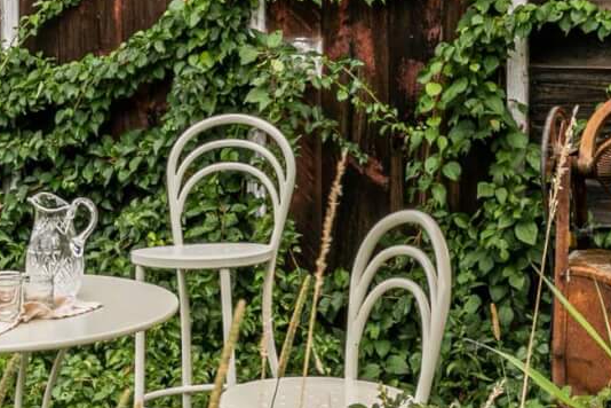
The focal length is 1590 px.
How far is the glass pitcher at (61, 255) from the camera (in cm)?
374.2
